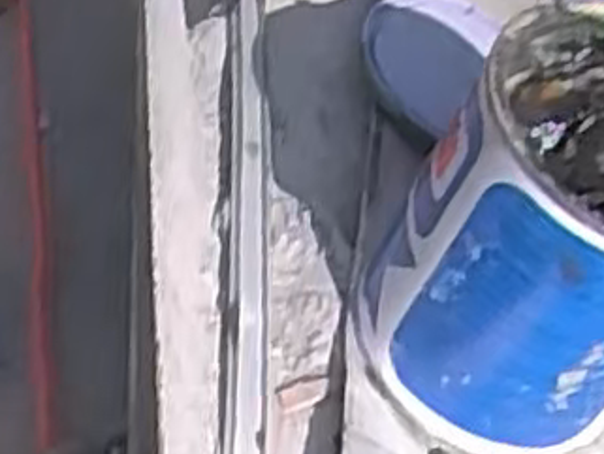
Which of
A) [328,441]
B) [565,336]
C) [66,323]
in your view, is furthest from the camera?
[66,323]

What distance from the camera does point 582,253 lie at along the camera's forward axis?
37.1cm

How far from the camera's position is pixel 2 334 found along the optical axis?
1.73 m

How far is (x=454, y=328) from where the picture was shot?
418mm

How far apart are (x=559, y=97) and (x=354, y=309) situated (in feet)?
0.33

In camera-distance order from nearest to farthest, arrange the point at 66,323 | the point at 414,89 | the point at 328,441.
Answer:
the point at 328,441, the point at 414,89, the point at 66,323

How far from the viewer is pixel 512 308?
0.40 meters

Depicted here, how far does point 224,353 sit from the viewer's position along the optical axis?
458 mm

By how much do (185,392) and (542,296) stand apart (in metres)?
0.12

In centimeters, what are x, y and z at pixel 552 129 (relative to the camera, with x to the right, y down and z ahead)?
(8.4, -3.3, 45.3)

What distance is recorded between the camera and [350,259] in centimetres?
48.1

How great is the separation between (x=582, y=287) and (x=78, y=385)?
1.36 meters

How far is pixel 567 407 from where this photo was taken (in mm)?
424

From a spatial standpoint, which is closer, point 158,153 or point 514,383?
point 514,383

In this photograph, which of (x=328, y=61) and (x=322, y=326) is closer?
(x=322, y=326)

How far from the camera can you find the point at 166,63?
1.701 ft

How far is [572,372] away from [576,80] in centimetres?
9.7

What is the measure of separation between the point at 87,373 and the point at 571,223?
137.2 cm

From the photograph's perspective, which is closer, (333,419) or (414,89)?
(333,419)

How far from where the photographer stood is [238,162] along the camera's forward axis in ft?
1.67

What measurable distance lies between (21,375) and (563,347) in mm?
1392

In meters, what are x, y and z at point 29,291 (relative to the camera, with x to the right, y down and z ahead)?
(-0.364, 0.085, 1.747)

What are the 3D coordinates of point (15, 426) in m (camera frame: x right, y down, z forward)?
(-0.358, 0.250, 1.642)
